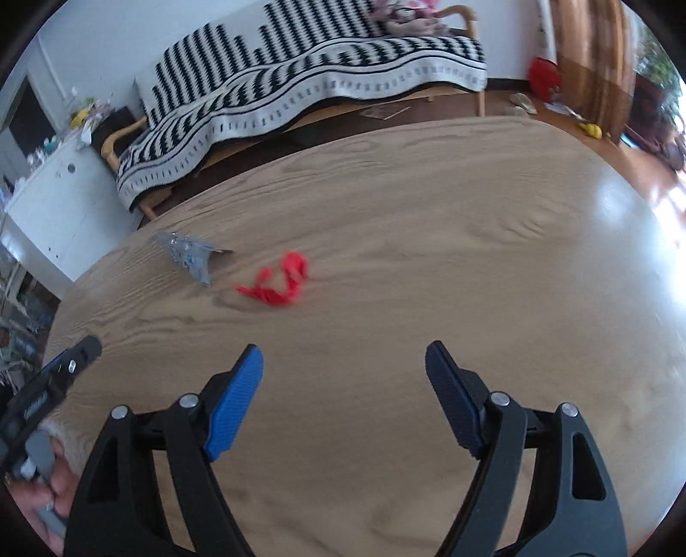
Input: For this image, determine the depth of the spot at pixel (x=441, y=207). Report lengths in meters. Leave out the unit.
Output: 0.204
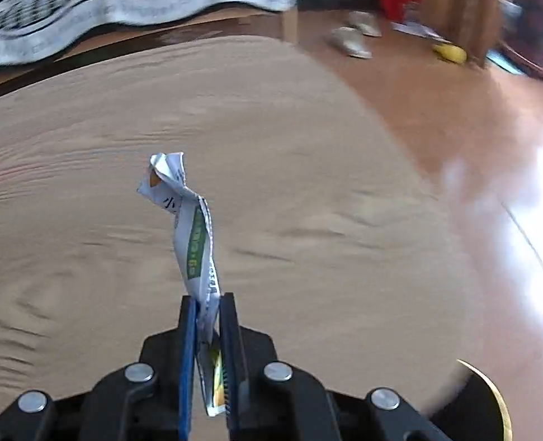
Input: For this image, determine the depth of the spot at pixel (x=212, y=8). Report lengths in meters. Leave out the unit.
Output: 0.945
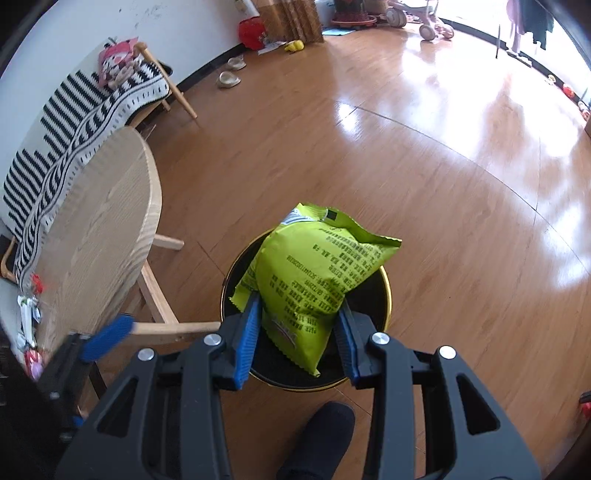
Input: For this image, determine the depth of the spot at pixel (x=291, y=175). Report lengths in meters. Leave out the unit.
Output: 0.720
